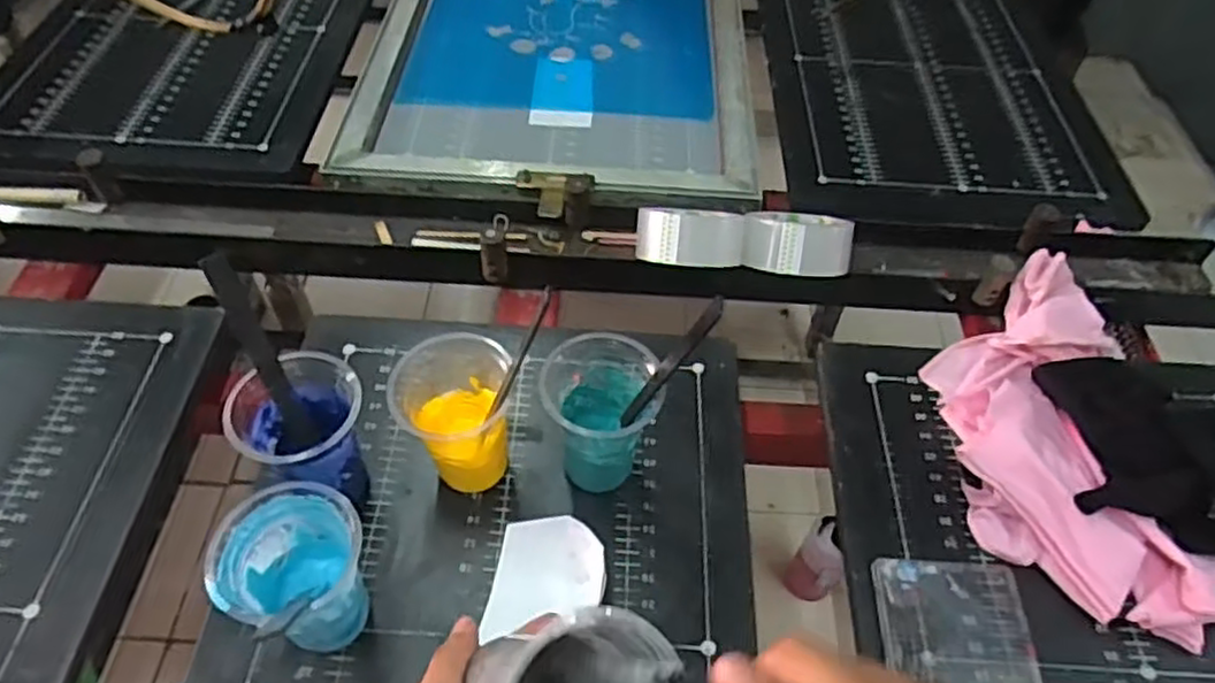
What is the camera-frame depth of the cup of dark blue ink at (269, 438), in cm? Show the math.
Opposite edges: (239, 378), (361, 508)
Physical size across the line of sight ≈ 13.3 cm
Apparent size = sqrt((361 - 239)^2 + (508 - 378)^2) = 178 px
Focal length ≈ 790 px
Distance = focal length * physical size / apparent size = 790 * 13.3 / 178 = 59.0 cm
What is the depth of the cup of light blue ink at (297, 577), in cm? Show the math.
Opposite edges: (301, 481), (302, 649)
Physical size across the line of sight ≈ 11.3 cm
Apparent size = sqrt((302 - 301)^2 + (649 - 481)^2) = 168 px
Distance = focal length * physical size / apparent size = 790 * 11.3 / 168 = 53.1 cm
